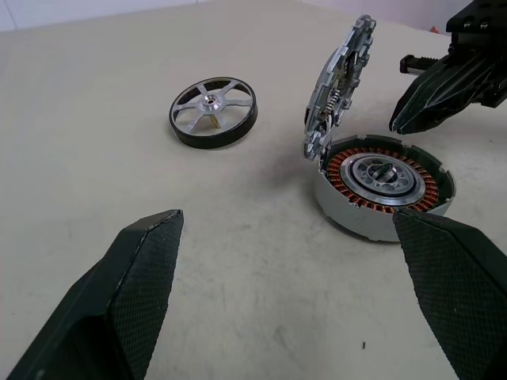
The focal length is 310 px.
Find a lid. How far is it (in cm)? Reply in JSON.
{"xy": [341, 88], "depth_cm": 17.7}
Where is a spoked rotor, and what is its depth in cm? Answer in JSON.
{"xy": [215, 113], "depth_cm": 26.7}
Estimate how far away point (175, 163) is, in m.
0.24
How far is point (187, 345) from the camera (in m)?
0.14
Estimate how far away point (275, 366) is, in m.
0.14
